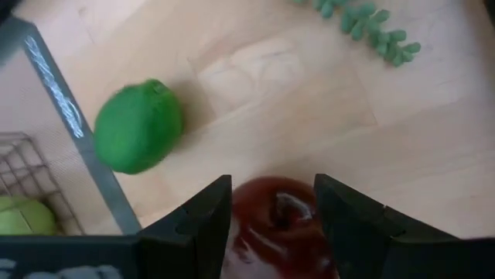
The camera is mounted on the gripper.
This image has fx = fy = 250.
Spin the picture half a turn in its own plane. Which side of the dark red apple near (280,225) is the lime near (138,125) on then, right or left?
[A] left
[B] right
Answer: B
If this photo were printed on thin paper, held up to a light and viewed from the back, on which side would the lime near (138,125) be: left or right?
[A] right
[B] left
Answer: A
